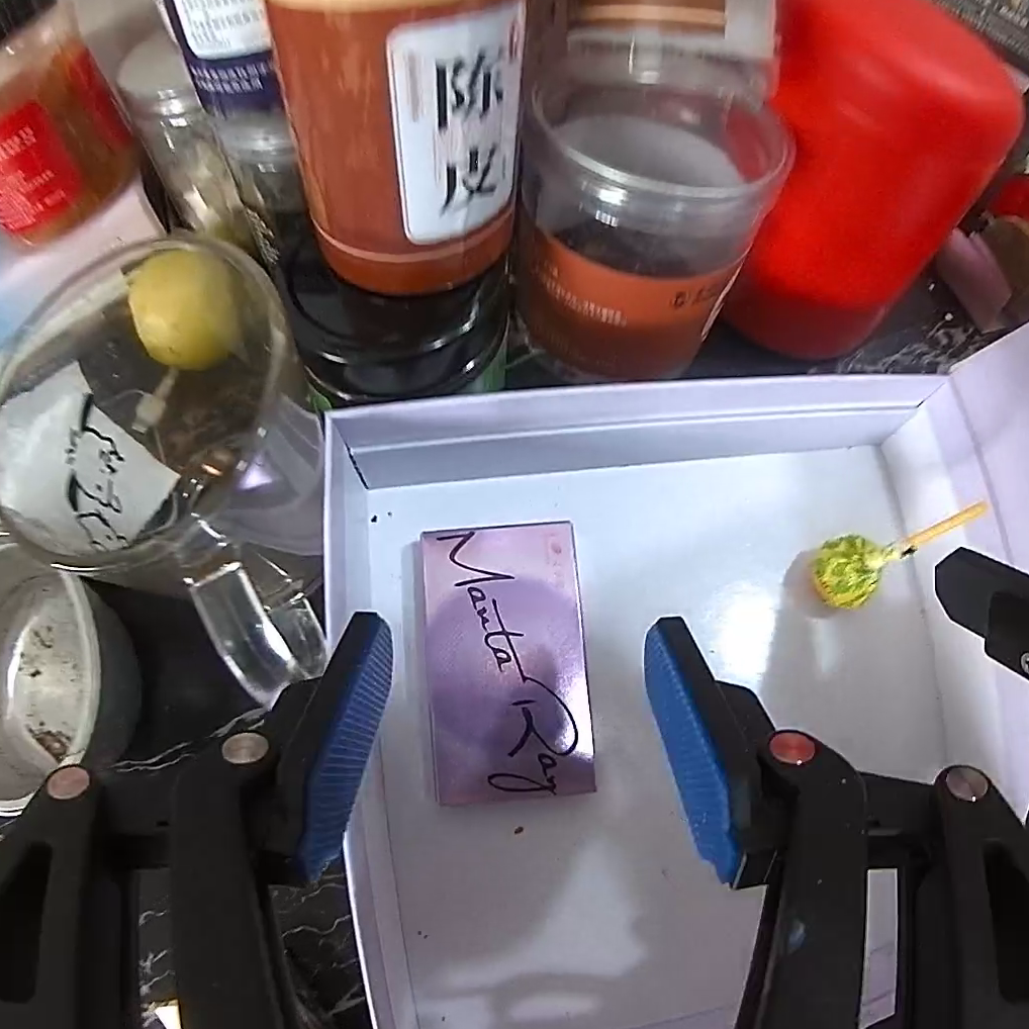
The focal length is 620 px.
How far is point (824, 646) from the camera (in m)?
0.20
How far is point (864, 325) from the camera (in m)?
0.23
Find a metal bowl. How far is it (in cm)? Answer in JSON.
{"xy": [22, 669], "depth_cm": 18.3}
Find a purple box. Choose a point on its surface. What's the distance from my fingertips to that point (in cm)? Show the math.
Where the fingertips would meet: at (511, 628), depth ≈ 13.1 cm
Purple box: at (505, 660), depth ≈ 18.4 cm
Ahead = object depth − fingertip depth = 18.4 − 13.1 = 5.3 cm
Right of the fingertips ≈ -0.2 cm
Down from the fingertips ≈ 2.5 cm
Straight-line distance = √(ahead² + right² + down²) = √(5.3² + (-0.2)² + 2.5²) = 5.9 cm
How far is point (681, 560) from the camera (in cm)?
21.5
